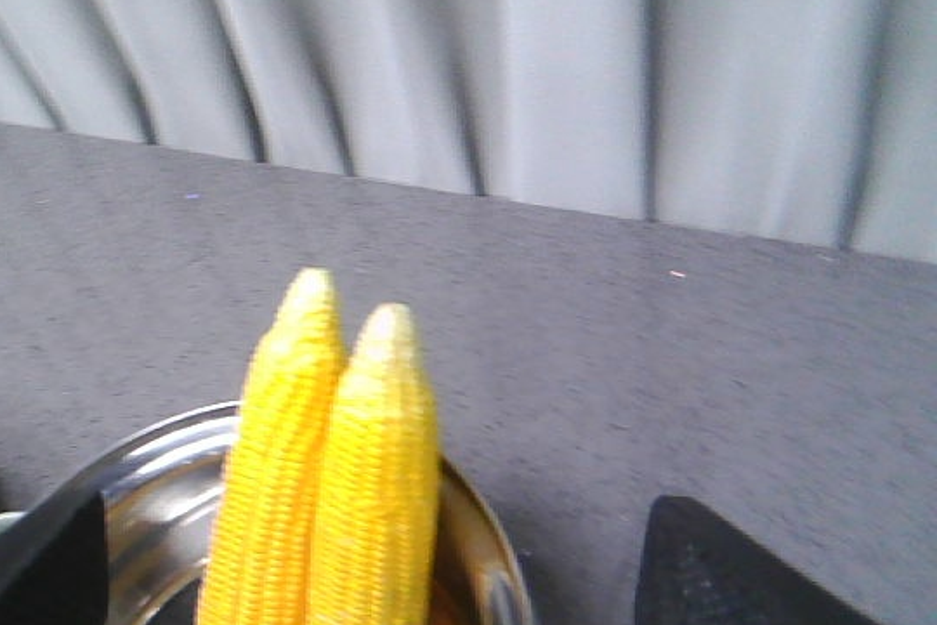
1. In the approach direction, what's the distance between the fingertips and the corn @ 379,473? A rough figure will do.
17 centimeters ahead.
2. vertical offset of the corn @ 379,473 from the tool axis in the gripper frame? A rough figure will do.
Move 8 centimeters down.
